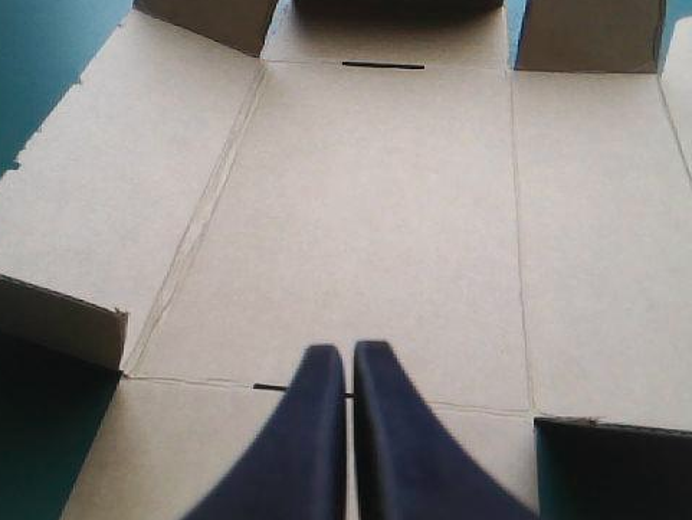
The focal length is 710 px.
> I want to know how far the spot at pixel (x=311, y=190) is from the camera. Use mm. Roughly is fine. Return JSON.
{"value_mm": 380}
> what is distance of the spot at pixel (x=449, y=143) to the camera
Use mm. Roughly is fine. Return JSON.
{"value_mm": 399}
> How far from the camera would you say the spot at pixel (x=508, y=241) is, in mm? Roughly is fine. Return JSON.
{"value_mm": 352}
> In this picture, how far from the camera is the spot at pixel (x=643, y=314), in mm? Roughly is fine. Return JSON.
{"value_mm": 315}
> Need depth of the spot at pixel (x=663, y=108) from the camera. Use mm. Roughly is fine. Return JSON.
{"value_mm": 408}
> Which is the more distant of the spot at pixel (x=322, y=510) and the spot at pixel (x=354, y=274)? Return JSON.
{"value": "spot at pixel (x=354, y=274)"}
